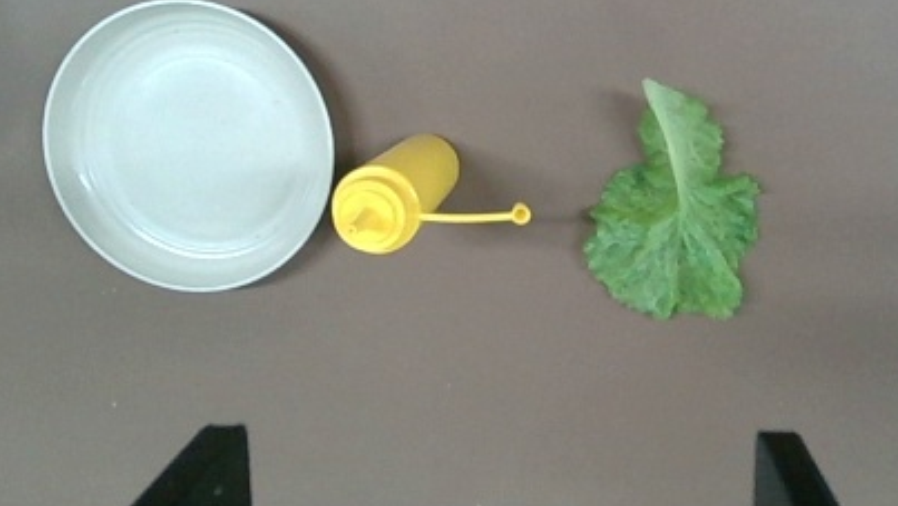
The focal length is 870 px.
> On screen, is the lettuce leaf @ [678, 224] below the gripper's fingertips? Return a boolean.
False
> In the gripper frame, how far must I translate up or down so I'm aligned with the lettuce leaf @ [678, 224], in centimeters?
Down by 4.5 cm
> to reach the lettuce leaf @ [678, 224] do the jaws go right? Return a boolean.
True
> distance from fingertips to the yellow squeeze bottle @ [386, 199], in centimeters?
29.6 cm
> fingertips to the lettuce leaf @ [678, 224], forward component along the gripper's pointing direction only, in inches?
16.1 in
